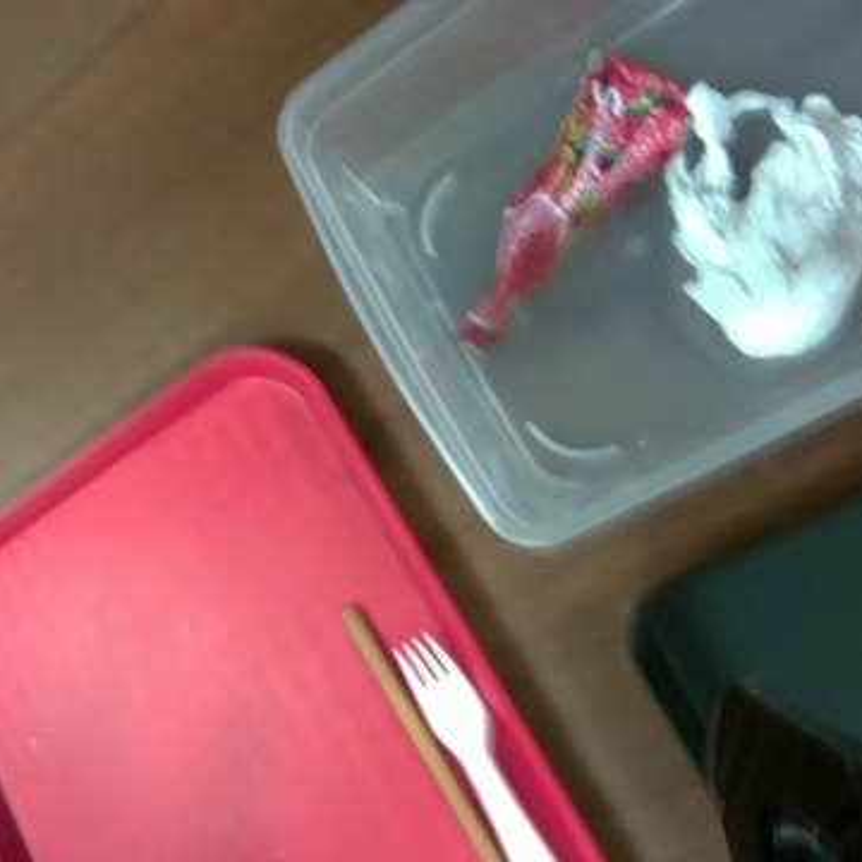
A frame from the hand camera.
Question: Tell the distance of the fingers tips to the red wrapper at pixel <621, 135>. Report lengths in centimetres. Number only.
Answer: 30.4

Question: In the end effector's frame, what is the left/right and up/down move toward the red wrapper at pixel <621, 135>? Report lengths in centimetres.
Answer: right: 11.8 and up: 4.9

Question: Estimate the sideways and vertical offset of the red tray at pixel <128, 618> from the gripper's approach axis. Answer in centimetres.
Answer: left: 11.3 and down: 19.4

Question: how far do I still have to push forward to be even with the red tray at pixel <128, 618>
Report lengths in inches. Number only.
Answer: 10.4

